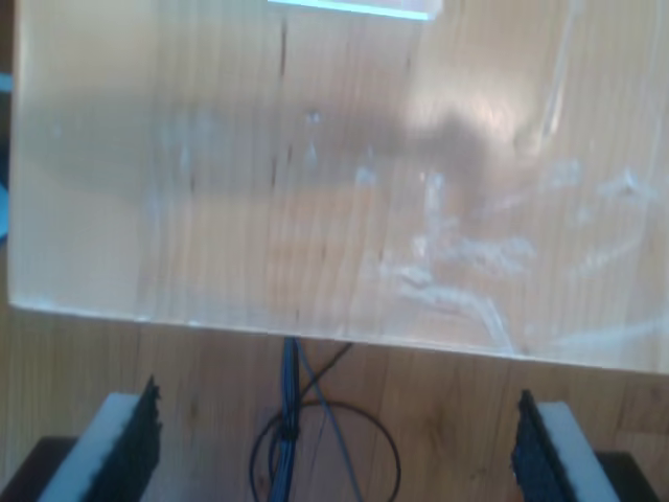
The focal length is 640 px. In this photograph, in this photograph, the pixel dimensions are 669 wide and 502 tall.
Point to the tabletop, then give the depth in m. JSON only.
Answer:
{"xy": [335, 178], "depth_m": 0.215}

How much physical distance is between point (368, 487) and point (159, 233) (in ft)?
2.206

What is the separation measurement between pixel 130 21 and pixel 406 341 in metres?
0.140

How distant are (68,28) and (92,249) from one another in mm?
71

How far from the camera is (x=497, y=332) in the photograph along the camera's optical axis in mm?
228

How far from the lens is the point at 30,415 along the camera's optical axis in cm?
73.9

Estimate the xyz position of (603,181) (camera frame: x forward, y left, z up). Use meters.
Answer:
(0.220, -0.090, 0.023)

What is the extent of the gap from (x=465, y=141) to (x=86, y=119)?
0.125 meters

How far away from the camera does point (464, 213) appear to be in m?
0.219

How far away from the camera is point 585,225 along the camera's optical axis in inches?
8.77

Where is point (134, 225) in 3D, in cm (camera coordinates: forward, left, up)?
(21.5, 7.0, 0.8)

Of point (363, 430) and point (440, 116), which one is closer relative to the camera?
point (440, 116)

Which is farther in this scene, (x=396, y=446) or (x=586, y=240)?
(x=396, y=446)

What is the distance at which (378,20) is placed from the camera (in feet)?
0.675

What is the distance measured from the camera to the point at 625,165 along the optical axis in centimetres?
22.0

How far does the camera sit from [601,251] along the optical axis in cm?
22.5

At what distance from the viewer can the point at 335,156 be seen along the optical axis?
0.214 metres
